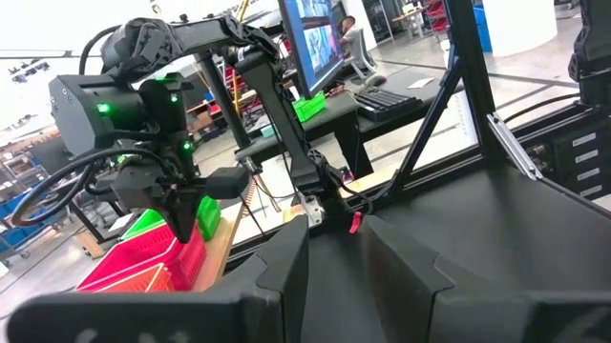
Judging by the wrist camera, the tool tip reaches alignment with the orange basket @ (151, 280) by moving down.
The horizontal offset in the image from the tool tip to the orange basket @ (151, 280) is 21.3 cm left.
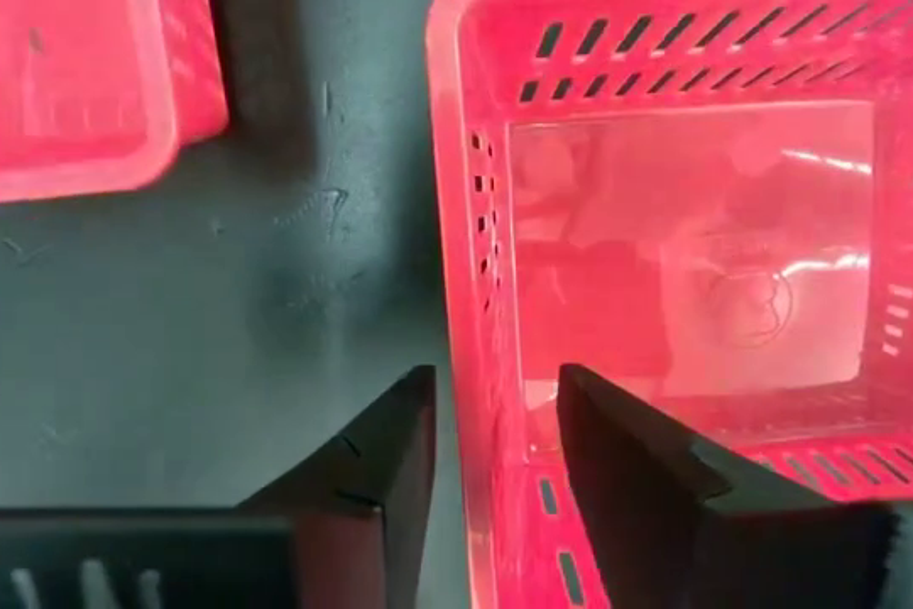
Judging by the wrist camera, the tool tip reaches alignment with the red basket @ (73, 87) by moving up.
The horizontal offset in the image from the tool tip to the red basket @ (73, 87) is 10.1 cm left.
